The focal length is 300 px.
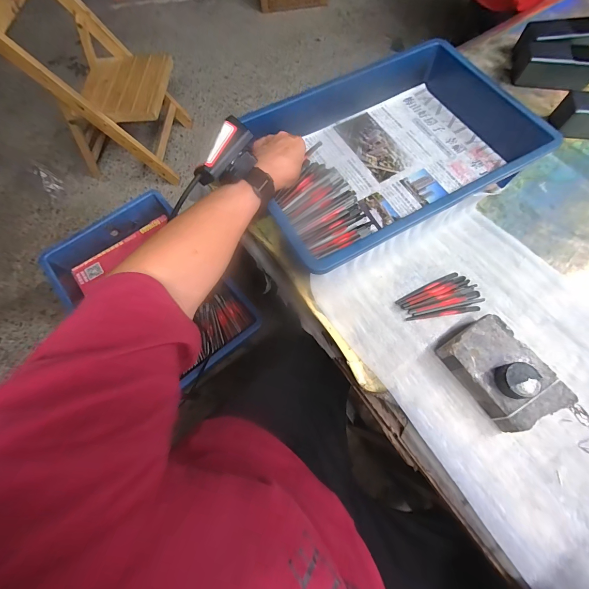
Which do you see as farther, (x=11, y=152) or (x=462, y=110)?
(x=11, y=152)

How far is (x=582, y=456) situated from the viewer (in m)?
0.35

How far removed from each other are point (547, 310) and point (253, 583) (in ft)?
1.53

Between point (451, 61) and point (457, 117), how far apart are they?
89 mm

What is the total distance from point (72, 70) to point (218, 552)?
1.92 meters

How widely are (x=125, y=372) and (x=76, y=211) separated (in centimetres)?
125.7

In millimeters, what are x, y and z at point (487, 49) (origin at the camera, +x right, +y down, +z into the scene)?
(396, -502, 619)

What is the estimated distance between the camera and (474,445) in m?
0.35

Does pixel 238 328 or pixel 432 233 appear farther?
pixel 238 328

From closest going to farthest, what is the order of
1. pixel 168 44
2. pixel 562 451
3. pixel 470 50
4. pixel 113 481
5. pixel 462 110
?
pixel 113 481
pixel 562 451
pixel 462 110
pixel 470 50
pixel 168 44

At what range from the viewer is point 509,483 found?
1.115ft

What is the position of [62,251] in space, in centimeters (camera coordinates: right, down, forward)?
(-50.1, -9.3, 65.1)

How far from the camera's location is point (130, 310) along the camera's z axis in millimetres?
215

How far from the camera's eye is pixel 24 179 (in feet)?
3.79

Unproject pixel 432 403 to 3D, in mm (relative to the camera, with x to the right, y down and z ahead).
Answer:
(168, 133, 366)

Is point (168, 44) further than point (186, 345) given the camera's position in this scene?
Yes

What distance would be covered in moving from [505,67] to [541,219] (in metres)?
0.35

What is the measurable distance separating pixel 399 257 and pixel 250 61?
4.769 ft

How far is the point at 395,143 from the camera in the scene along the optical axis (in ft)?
1.72

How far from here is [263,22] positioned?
1.50 metres

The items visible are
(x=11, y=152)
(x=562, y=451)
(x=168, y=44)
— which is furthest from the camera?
(x=168, y=44)

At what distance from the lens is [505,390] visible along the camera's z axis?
0.35 metres

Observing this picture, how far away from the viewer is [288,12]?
1550mm
